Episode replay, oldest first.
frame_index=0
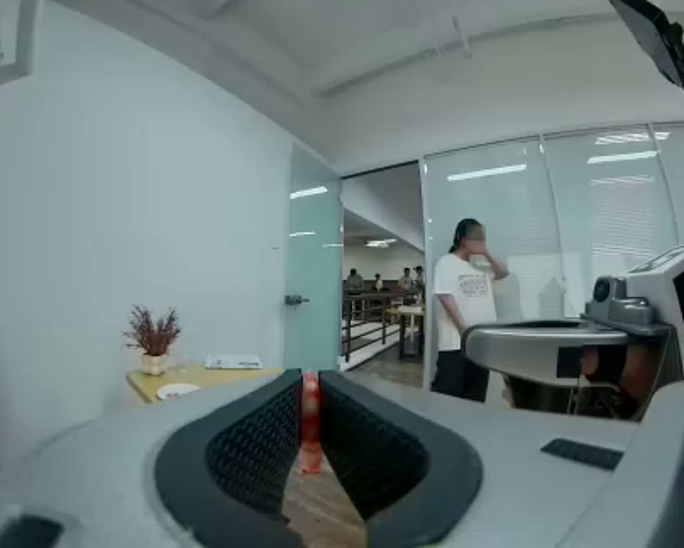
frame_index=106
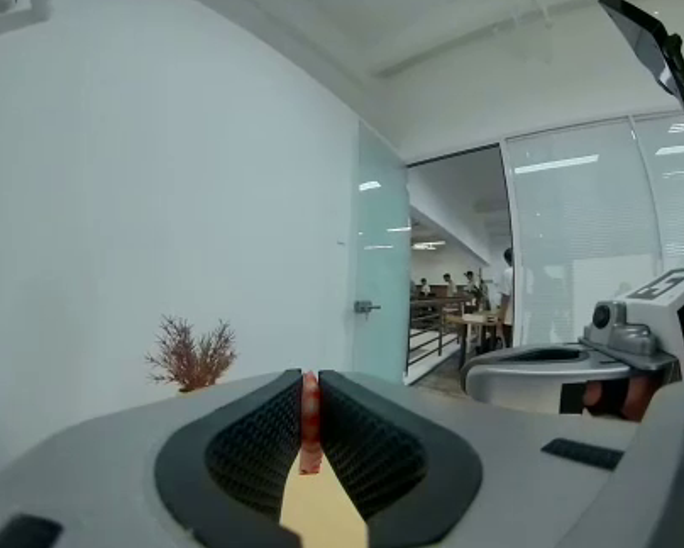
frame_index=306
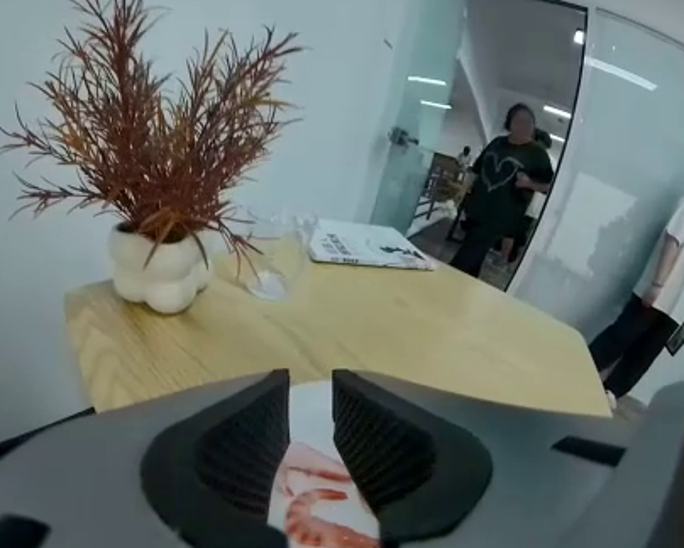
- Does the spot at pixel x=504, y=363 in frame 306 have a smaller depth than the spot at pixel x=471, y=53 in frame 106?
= Yep
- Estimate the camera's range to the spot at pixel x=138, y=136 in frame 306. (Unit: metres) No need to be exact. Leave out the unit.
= 0.13
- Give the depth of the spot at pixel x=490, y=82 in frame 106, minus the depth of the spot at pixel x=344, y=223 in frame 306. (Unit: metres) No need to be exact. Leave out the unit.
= 1.21
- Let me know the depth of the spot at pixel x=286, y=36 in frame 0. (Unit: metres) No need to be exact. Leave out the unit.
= 1.82
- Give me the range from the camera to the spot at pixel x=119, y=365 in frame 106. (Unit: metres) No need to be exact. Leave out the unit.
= 0.68
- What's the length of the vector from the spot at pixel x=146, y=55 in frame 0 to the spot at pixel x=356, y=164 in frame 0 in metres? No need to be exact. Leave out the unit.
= 2.11
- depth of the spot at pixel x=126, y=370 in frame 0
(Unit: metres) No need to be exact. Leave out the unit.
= 0.99
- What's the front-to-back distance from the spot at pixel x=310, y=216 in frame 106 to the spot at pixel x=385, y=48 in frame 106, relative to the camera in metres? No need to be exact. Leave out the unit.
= 0.53
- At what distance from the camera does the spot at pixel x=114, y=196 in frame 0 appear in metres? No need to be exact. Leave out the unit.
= 0.92
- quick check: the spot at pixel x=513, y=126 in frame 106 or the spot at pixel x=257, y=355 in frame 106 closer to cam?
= spot at pixel x=257, y=355 in frame 106
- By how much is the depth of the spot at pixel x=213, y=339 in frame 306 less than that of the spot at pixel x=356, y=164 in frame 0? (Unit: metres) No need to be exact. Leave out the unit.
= 2.35
